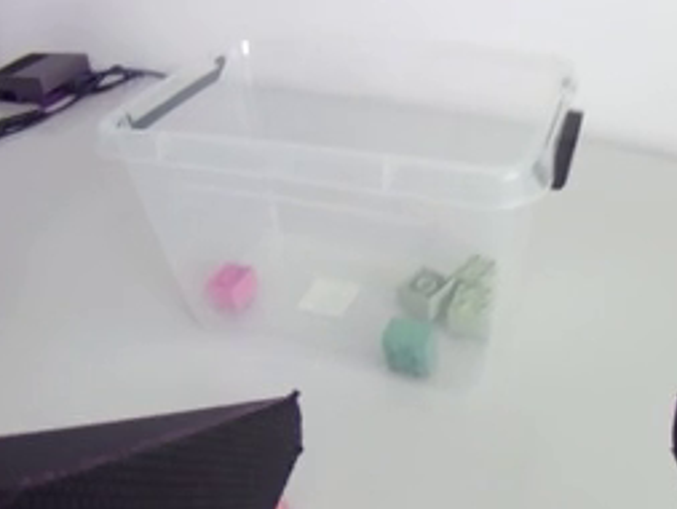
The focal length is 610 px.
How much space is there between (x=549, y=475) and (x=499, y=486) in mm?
32

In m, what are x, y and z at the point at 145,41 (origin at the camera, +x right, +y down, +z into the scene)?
(-0.357, -0.365, 1.000)

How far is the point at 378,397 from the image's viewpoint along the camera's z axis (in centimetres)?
39.9

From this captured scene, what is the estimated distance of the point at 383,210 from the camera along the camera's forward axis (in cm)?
31.1

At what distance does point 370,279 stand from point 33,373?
308mm

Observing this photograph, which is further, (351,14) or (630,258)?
(351,14)

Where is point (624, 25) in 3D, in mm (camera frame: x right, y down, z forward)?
(296, -251, 569)

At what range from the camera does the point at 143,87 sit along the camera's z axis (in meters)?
0.985

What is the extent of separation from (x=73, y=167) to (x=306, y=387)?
523mm

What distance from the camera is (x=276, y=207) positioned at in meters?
0.342

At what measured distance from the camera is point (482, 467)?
0.342m

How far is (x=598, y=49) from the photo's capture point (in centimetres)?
60.3

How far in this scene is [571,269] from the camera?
47.5cm

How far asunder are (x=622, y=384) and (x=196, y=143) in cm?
31.1

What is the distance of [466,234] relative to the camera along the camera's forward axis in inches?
11.82

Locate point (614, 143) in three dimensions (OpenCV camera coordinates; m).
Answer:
(0.316, -0.132, 0.647)

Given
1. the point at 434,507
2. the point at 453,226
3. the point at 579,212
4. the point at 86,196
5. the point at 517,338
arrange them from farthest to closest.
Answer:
the point at 86,196
the point at 579,212
the point at 517,338
the point at 434,507
the point at 453,226

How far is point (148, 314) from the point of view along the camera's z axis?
1.638 feet

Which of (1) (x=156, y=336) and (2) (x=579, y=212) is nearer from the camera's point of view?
(1) (x=156, y=336)

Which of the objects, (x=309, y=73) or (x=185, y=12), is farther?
(x=185, y=12)

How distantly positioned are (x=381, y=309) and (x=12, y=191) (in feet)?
2.000

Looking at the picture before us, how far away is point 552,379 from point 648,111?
0.387 metres

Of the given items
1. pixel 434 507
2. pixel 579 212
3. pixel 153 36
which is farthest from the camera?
pixel 153 36
